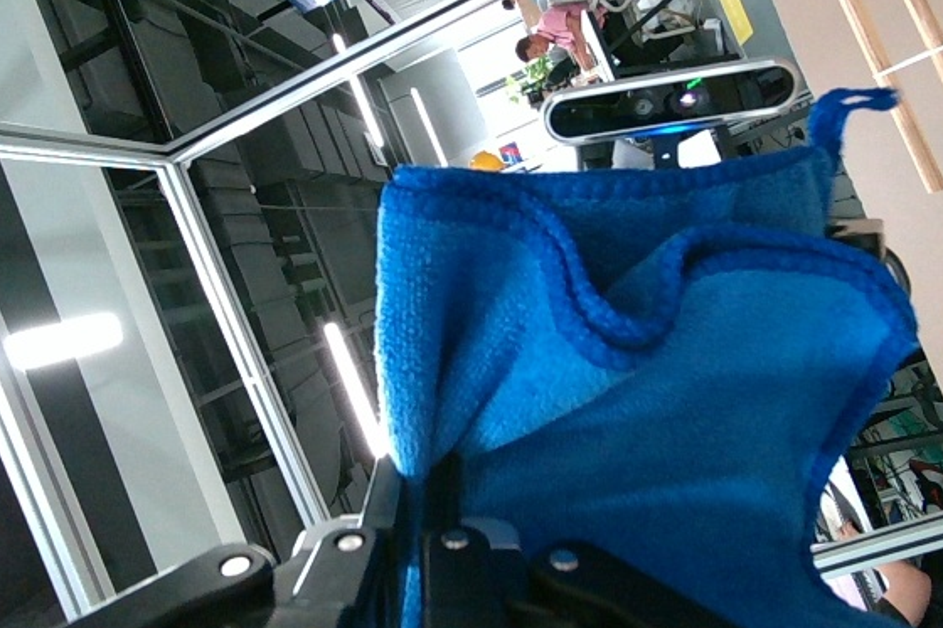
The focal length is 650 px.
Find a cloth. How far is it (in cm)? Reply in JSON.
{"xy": [647, 357], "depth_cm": 13.5}
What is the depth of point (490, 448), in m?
0.14
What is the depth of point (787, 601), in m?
0.15
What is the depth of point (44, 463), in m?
0.73
